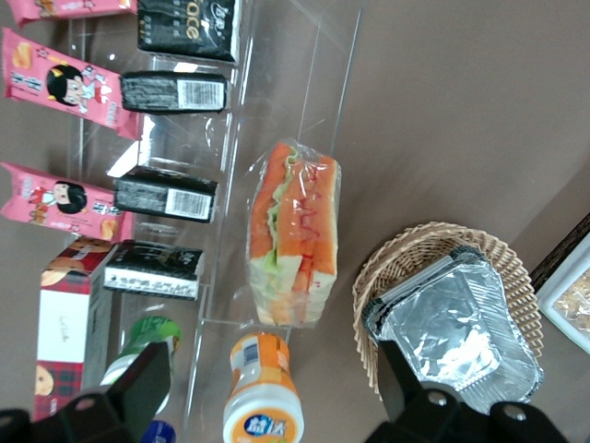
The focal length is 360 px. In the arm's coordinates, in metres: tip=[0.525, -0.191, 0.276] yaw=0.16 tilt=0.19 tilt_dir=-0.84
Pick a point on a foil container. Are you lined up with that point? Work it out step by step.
Foil container: at (447, 318)
Going straight down, the gripper lands at: (272, 290)
Gap right in the picture ≈ 0.224 m
Gap up in the picture ≈ -0.157 m
Picture right, in the arm's axes = (cos(yaw), sin(yaw)) = (cos(0.16), sin(0.16)) = (0.987, 0.159)
Picture up, in the arm's axes = (-sin(yaw), cos(yaw)) = (-0.159, 0.987)
Move = gap right · picture right + gap up · picture up = 0.224 · (0.987, 0.159) + (-0.157) · (-0.159, 0.987) = (0.246, -0.119) m
Goal = tip + move = (0.525, -0.191) + (0.246, -0.119) = (0.771, -0.310) m
Distance to move = √(0.246² + (-0.119)²) = 0.273 m
Lined up (within 0.02 m)? 0.273 ≥ 0.02, so no
